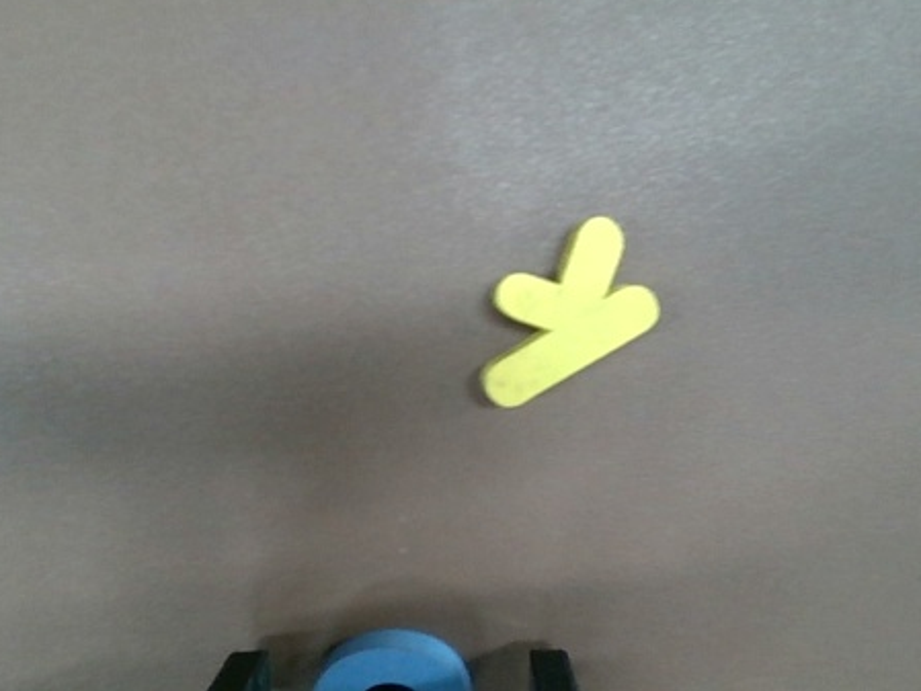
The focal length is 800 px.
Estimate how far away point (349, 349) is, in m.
0.147
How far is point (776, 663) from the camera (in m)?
0.159
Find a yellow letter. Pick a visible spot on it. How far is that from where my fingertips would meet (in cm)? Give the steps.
Where the fingertips would meet: at (397, 690), depth ≈ 16.4 cm
Yellow letter: at (569, 310), depth ≈ 13.8 cm
Ahead = object depth - fingertip depth = 13.8 - 16.4 = -2.6 cm
Right of the fingertips ≈ 3.2 cm
Down from the fingertips ≈ -7.6 cm
Straight-line distance = sqrt(ahead^2 + right^2 + down^2) = sqrt((-2.6)^2 + 3.2^2 + (-7.6)^2) = 8.6 cm
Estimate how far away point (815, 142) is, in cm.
14.1
